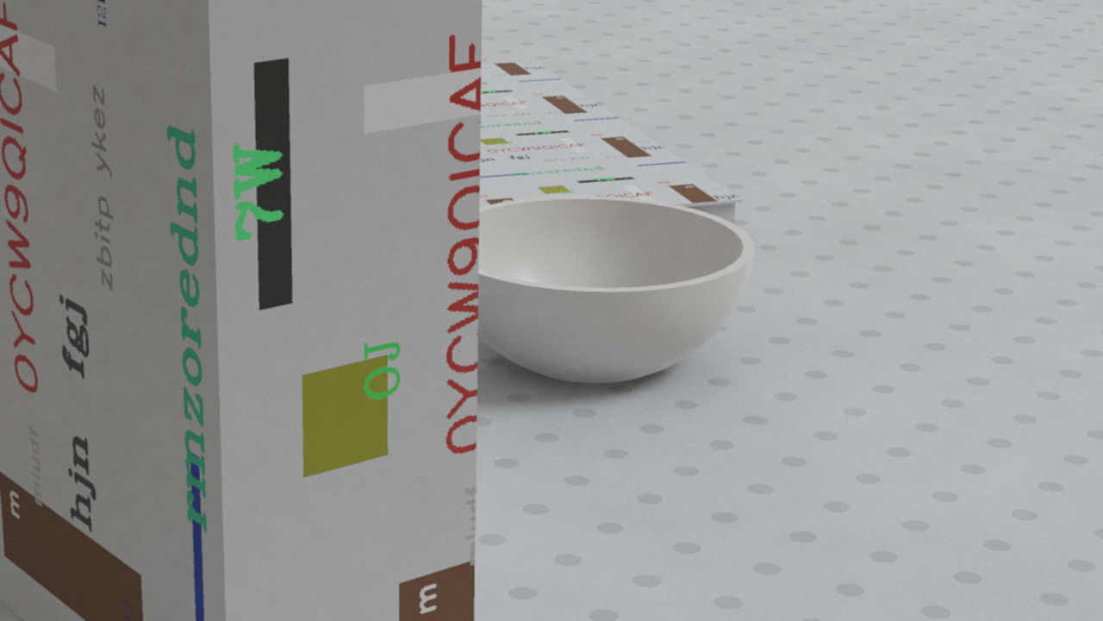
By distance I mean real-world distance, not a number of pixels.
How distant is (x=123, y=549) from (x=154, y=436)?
3.1 cm

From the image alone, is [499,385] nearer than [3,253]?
No

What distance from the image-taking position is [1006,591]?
19.10 inches

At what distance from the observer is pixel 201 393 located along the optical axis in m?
0.380

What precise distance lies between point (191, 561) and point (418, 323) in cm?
5.8

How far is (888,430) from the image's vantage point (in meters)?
0.571

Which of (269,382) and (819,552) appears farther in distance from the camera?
(819,552)

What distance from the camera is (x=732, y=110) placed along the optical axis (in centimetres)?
88.7

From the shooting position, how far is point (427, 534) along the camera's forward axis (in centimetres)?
41.3

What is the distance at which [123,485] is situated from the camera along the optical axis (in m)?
0.411

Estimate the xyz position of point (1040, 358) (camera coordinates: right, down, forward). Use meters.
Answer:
(0.137, 0.013, 0.625)

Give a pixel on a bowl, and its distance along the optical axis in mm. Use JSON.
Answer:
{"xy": [605, 258], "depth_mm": 643}

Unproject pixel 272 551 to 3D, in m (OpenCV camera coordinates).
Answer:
(-0.049, 0.042, 0.391)

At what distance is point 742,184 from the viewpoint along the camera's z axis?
78.6 cm

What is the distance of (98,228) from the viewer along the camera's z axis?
39.9cm

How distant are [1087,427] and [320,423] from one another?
25.8 centimetres

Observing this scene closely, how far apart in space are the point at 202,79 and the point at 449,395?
8.0 cm
